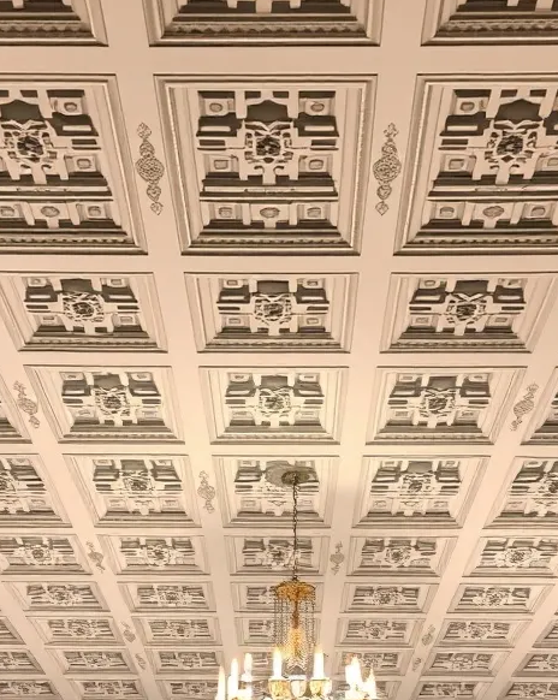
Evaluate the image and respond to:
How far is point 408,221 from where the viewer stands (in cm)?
462

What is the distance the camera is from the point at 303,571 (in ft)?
25.7

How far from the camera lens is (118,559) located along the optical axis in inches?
301

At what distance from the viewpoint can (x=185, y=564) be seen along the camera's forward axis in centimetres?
772

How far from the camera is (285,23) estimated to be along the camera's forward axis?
3.69 meters

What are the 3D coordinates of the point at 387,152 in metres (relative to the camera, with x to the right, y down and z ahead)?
(0.32, -0.59, 4.22)

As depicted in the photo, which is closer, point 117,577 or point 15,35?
point 15,35

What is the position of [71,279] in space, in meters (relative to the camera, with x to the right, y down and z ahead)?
(-0.73, -0.25, 5.03)

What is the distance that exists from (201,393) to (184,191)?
5.08ft

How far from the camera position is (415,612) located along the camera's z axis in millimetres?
8453

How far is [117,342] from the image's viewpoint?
214 inches

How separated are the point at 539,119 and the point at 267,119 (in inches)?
30.8

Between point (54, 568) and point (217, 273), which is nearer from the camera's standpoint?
point (217, 273)

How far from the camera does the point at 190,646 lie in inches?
360

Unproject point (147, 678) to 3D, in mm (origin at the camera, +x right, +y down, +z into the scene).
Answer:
(-909, 2269, 9850)

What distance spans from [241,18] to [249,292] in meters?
1.58

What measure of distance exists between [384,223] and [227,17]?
1117 mm

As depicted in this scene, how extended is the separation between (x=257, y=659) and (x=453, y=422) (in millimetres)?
3763

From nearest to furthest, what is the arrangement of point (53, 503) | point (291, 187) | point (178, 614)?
point (291, 187) → point (53, 503) → point (178, 614)

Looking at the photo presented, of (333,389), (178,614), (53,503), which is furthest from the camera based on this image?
(178,614)

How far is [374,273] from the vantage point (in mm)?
4912

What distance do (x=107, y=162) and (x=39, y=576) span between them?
406 cm
